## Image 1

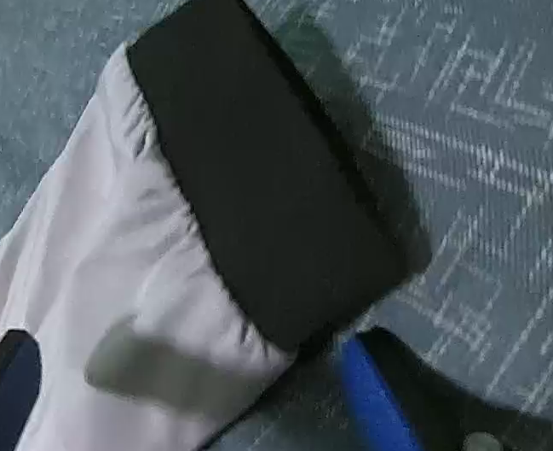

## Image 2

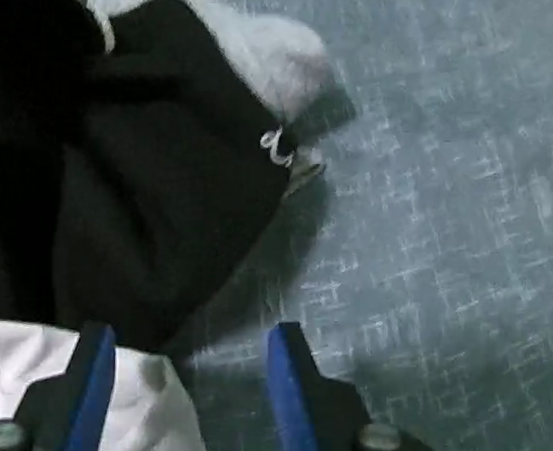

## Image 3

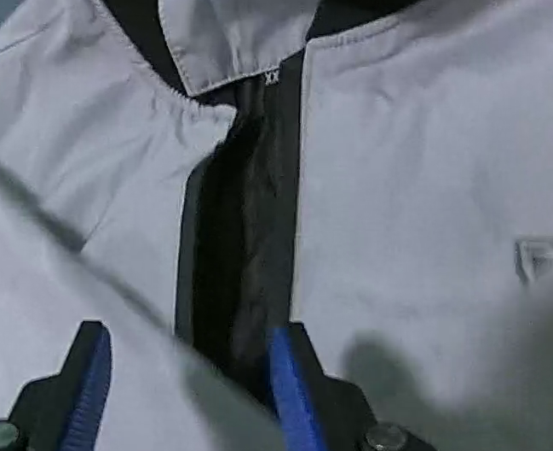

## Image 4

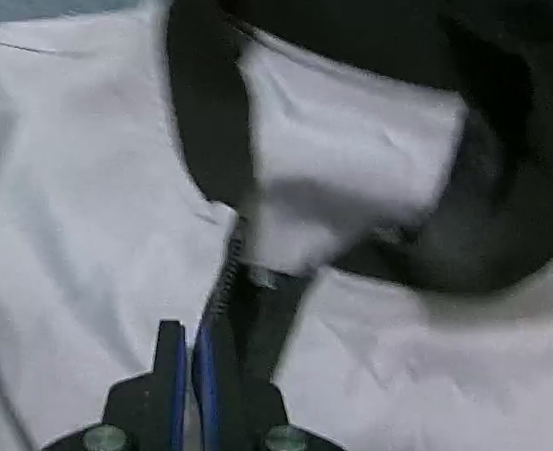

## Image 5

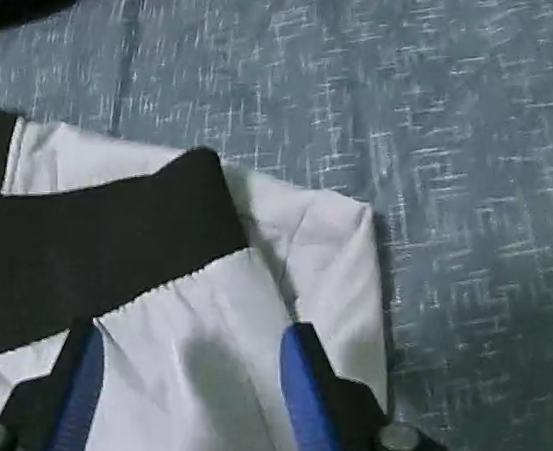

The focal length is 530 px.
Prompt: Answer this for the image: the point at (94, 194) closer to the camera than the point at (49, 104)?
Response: yes

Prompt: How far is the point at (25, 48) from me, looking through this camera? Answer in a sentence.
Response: Relative to the camera, the point at (25, 48) sits at a depth of 27.3 centimeters.

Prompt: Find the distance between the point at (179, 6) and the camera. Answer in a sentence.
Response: The image puts the point at (179, 6) at a depth of 26.0 centimeters.

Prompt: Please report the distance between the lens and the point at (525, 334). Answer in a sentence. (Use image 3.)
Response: Seen from the camera, the point at (525, 334) lies at a depth of 13.8 centimeters.

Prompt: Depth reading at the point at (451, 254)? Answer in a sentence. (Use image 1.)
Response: The point at (451, 254) sits 11.2 centimeters from the camera.

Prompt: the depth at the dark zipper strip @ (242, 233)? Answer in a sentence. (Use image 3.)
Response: Relative to the camera, the dark zipper strip @ (242, 233) sits at a depth of 18.4 centimeters.

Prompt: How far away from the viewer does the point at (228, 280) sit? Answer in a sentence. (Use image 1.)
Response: From the lens, the point at (228, 280) is about 11.6 centimeters away.

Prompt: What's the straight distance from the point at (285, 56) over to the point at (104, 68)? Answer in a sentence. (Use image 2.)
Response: The segment joining the point at (285, 56) and the point at (104, 68) has a length of 7.6 centimeters.

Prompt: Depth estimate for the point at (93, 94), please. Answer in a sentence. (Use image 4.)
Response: The point at (93, 94) appears at a camera distance of 21.3 centimeters.

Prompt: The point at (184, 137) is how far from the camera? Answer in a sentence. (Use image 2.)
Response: Along the camera's viewing axis, the point at (184, 137) is 18.5 centimeters out.

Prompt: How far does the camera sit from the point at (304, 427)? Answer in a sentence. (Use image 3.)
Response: From the lens, the point at (304, 427) is about 8.8 centimeters away.

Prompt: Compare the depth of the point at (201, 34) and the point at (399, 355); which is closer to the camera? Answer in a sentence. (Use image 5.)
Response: Of the point at (201, 34) and the point at (399, 355), the camera is closer to the point at (399, 355).

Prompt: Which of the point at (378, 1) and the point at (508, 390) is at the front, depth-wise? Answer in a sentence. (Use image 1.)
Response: Measured from the camera, the closer of the point at (378, 1) and the point at (508, 390) is the point at (508, 390).

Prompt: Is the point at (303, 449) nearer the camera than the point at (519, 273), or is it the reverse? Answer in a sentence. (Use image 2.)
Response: Of the point at (303, 449) and the point at (519, 273), the lower depth value goes to the point at (303, 449).

